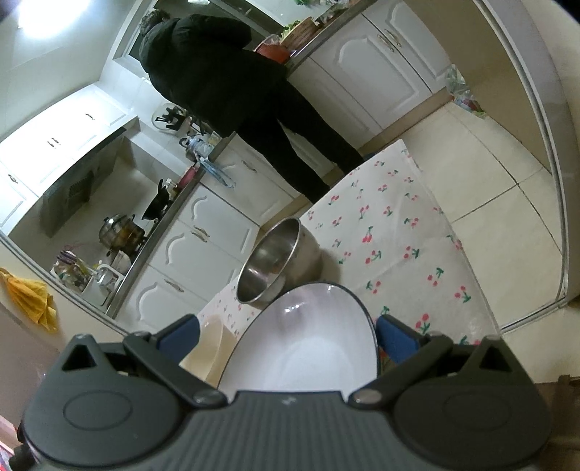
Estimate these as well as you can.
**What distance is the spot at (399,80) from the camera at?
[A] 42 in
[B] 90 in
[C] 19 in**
[A]

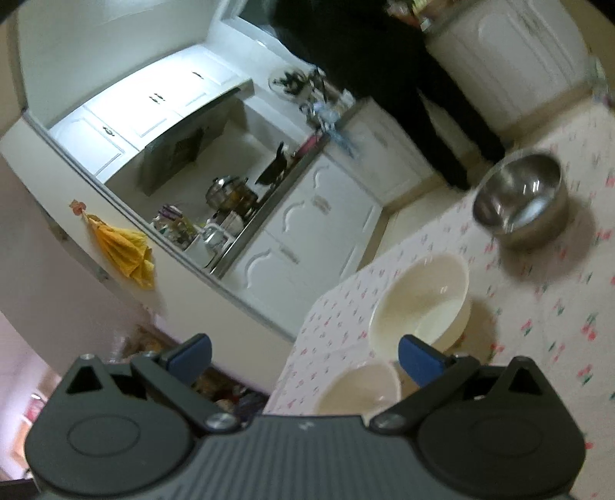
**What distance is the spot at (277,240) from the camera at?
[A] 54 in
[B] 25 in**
[A]

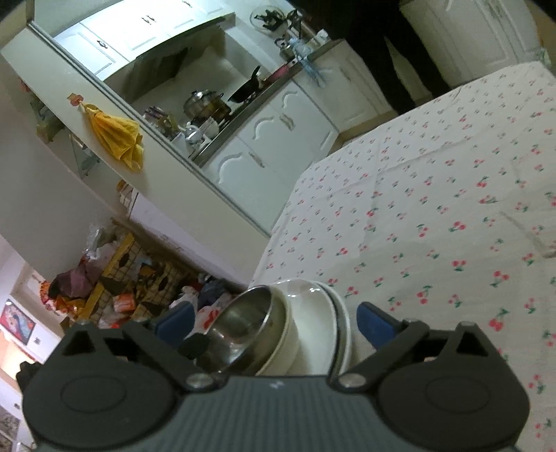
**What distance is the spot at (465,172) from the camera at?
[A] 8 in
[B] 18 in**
[A]

